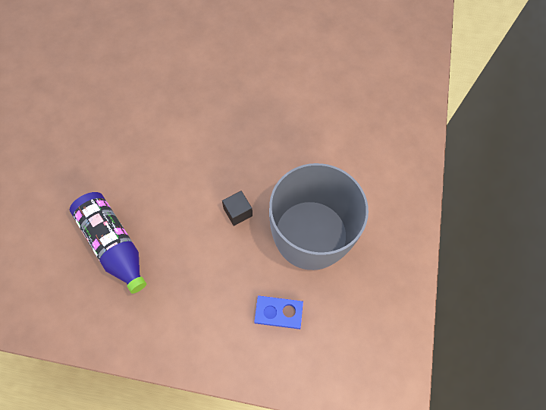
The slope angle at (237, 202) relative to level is 0°.
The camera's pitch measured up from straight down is 23°.
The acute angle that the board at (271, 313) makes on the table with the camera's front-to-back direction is 86°.
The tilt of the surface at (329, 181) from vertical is 3°.
